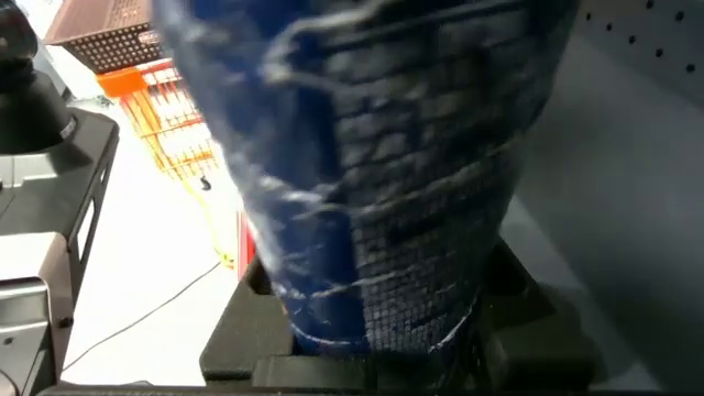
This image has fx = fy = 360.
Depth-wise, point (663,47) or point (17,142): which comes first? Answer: point (663,47)
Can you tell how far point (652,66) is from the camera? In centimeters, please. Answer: 17cm
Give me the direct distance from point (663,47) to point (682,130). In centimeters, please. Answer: 4cm
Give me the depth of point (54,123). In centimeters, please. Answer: 39cm
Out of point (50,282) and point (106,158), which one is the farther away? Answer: point (106,158)
